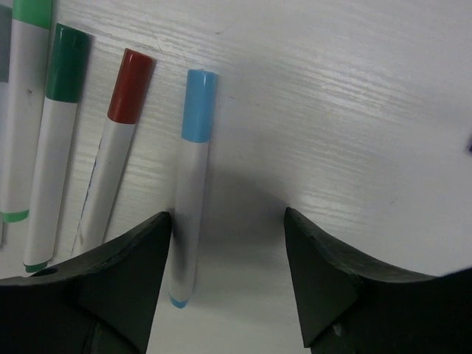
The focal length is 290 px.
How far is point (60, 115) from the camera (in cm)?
12.8
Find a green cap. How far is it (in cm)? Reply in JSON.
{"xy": [66, 75], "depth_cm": 12.2}
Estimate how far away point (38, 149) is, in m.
0.132
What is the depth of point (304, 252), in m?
0.109
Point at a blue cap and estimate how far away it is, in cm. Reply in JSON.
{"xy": [197, 125], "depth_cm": 13.0}
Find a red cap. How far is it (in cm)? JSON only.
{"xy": [135, 74], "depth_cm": 12.3}
